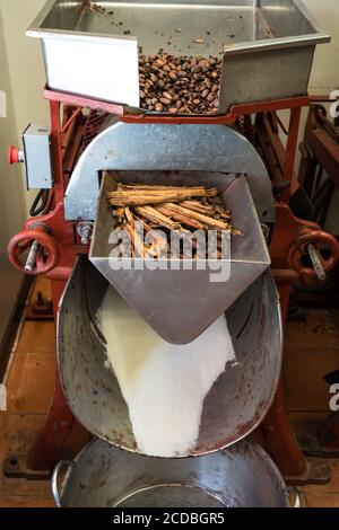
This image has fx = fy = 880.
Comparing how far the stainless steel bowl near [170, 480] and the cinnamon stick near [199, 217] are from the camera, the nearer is the cinnamon stick.
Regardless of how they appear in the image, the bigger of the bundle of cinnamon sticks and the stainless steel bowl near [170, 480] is the stainless steel bowl.
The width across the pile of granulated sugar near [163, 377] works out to 0.21 meters.
